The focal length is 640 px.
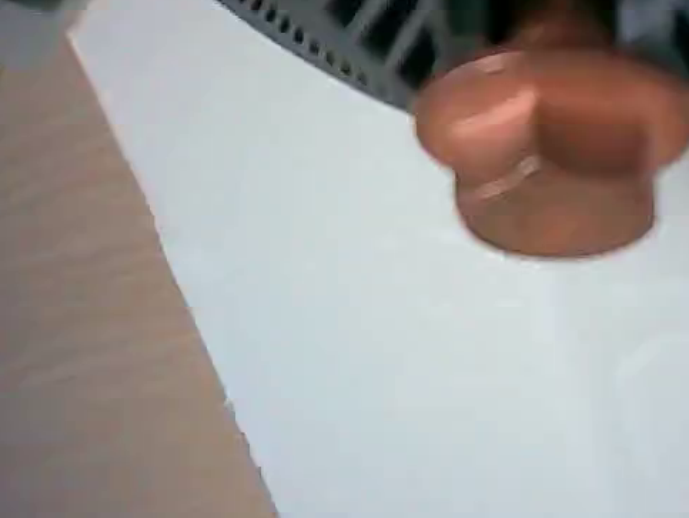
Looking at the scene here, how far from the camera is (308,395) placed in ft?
0.960

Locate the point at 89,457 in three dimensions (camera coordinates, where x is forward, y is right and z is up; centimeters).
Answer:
(31.6, -12.1, -9.4)

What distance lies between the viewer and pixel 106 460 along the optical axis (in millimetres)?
317

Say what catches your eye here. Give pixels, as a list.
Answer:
- copper bolt [554,154]
- white sheet [427,418]

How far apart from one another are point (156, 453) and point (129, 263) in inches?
3.68

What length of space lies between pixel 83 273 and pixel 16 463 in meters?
0.092

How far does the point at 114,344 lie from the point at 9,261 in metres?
0.062

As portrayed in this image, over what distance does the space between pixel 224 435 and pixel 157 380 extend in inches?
1.72

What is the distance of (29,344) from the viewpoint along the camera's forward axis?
12.74 inches

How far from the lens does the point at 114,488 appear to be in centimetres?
31.4

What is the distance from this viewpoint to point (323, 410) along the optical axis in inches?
11.53

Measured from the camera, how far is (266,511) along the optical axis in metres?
0.324

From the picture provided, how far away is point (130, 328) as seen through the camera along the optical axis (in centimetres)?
33.0

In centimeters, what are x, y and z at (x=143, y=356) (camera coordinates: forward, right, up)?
(33.1, -10.1, -4.9)

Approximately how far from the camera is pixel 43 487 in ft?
1.013
